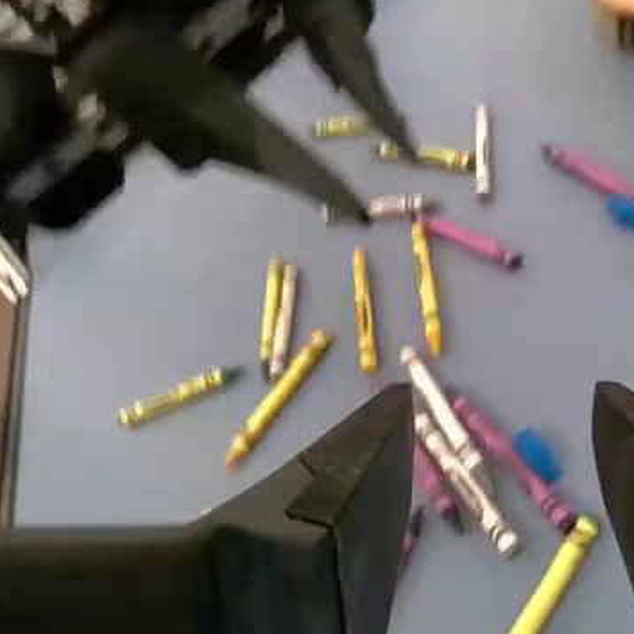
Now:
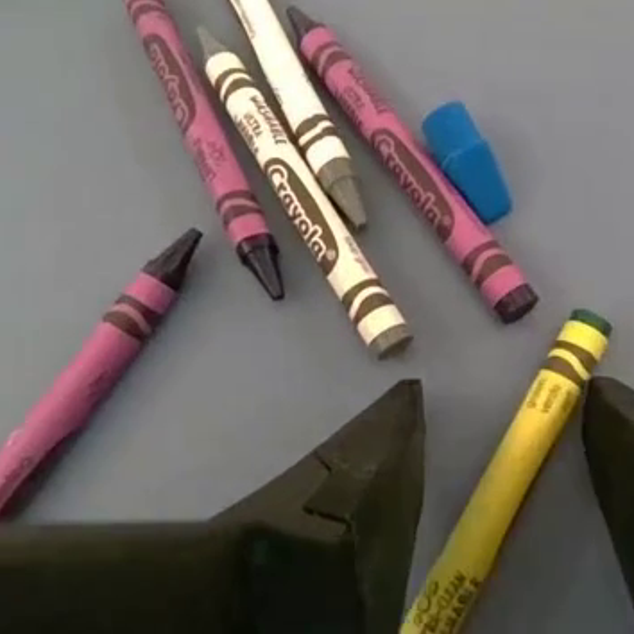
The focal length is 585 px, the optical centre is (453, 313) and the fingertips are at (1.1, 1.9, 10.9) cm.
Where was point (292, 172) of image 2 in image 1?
[459, 473]
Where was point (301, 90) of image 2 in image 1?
[457, 431]
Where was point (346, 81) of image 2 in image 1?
[476, 423]
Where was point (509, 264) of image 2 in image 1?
[561, 504]
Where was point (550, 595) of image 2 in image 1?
out of view
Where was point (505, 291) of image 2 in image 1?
[561, 518]
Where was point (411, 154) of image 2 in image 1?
[510, 456]
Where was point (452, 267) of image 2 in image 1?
[537, 509]
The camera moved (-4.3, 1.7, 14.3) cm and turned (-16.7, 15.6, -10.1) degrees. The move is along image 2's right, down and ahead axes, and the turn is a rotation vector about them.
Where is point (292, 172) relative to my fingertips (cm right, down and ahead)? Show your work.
In image 1: (459, 473)
Lens distortion: small
Corrected for the turn = (459, 473) rotated by (16.7, -15.6, 10.1) degrees = (285, 286)
Parallax in y = 286 - 172 = 114 px
Pixels from centre = 286 - 313 = -27 px
Depth = (focal length * move down - pixels from centre * move ahead) / parallax = (585 * 1.7 - (-27) * 14.3) / 114 = (994.5 - (-386.1)) / 114 = 1380.6 / 114 = 12.1 cm
Right of the camera = (x - centre x) * depth / focal length = (292 - 453) * 12.1 / 585 = -3.3 cm
Down from the camera = (y - centre y) * depth / focal length = (172 - 313) * 12.1 / 585 = -2.9 cm
From the fingertips = (right, down, depth) - fingertips = (-3.3, -2.9, 12.1) - (1.1, 1.9, 10.9) = (-4.4, -4.8, 1.2) cm
Is that point where the fingertips would close? no
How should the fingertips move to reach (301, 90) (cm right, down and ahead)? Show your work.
In image 1: (457, 431)
Lens distortion: small
Corrected for the turn = (457, 431) rotated by (16.7, -15.6, 10.1) degrees = (289, 244)
Parallax in y = 244 - 90 = 154 px
Pixels from centre = 244 - 313 = -69 px
Depth = (focal length * move down - pixels from centre * move ahead) / parallax = (585 * 1.7 - (-69) * 14.3) / 154 = (994.5 - (-986.7)) / 154 = 1981.2 / 154 = 12.9 cm
Right of the camera = (x - centre x) * depth / focal length = (301 - 453) * 12.9 / 585 = -3.4 cm
Down from the camera = (y - centre y) * depth / focal length = (90 - 313) * 12.9 / 585 = -4.9 cm
From the fingertips = (right, down, depth) - fingertips = (-3.4, -4.9, 12.9) - (1.1, 1.9, 10.9) = (-4.5, -6.8, 2.0) cm
Is that point where the fingertips would close? no
